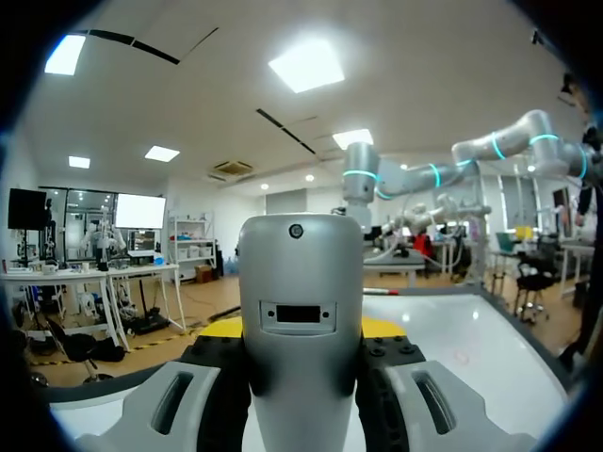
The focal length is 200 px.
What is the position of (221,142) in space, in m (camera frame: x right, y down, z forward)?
(-1.435, -1.543, 2.936)

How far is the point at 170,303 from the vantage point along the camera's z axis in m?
2.46

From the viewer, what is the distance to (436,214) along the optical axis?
50.96 inches

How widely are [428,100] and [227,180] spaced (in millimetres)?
4829

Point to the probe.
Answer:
(301, 321)

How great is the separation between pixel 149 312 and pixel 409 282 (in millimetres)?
2971

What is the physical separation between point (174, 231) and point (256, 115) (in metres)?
3.07

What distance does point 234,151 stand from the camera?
3.34m

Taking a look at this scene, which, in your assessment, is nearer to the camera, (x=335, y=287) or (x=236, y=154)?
(x=335, y=287)

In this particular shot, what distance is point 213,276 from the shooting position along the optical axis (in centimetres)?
438.5

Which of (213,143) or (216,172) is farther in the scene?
(216,172)

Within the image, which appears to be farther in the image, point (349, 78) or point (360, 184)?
point (349, 78)

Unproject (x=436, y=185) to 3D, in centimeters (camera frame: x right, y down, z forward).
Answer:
(47.1, -17.4, 59.6)

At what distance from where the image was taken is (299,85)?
1.70 m

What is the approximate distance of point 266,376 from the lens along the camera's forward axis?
0.07m

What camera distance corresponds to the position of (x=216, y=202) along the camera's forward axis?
5.04 m

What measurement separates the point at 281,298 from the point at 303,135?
10.995 feet

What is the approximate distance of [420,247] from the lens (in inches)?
139.98
